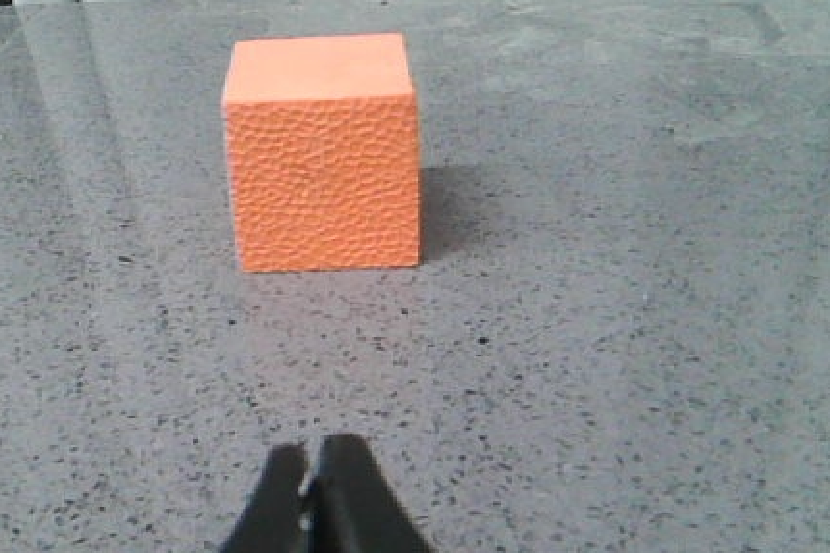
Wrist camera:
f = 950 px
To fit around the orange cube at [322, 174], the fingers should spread 5.8 centimetres.
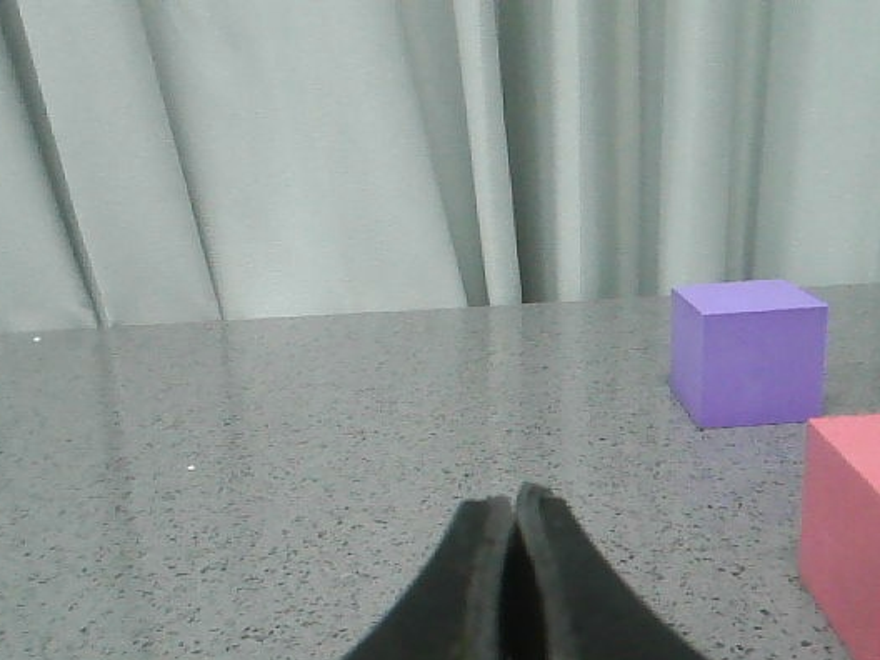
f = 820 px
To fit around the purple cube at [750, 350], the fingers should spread 8.1 centimetres.
